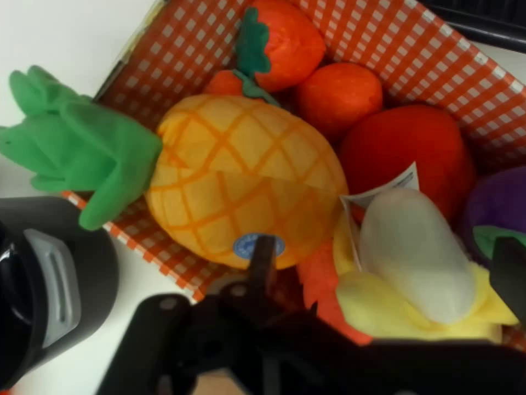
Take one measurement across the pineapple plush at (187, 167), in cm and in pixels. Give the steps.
Real span ≈ 14.4 cm
Endpoints: (19, 123), (340, 208)
Span in the image = √((340 − 19)² + (208 − 123)²) = 332 px
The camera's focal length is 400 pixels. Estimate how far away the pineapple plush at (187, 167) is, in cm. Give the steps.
Depth = focal length × real span ÷ span in the image = 400 × 14.4 ÷ 332 = 17.3 cm
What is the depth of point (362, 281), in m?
0.163
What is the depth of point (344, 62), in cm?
26.6
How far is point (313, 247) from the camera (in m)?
0.199
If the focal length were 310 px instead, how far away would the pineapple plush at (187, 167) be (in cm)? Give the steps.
Depth = focal length × real span ÷ span in the image = 310 × 14.4 ÷ 332 = 13.4 cm
